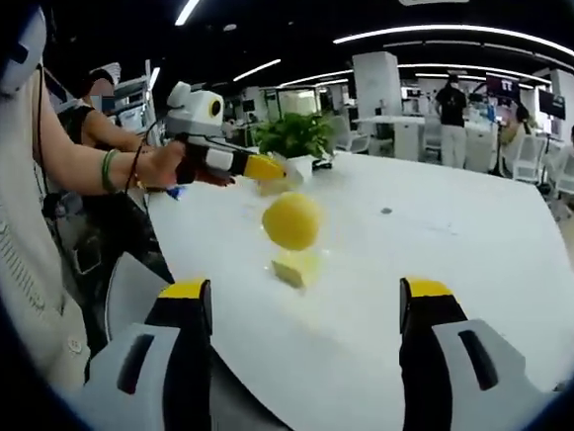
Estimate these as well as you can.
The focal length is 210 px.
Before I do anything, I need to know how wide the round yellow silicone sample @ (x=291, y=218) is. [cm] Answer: 6.6 cm.
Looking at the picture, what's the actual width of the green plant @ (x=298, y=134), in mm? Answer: 188 mm.
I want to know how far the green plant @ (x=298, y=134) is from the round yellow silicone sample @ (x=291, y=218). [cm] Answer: 65.5 cm.
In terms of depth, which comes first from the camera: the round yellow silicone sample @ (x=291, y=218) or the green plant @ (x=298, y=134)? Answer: The round yellow silicone sample.
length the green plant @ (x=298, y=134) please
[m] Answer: 0.341 m.
